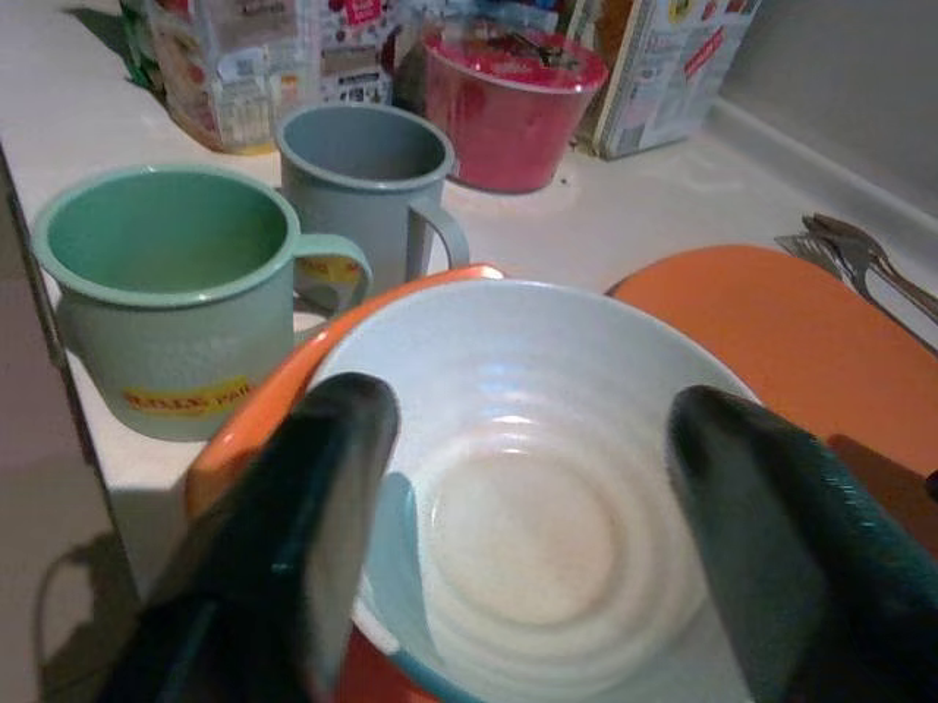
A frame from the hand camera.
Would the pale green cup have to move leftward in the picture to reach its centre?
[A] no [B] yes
[A] no

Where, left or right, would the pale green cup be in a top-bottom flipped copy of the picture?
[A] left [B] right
[A] left

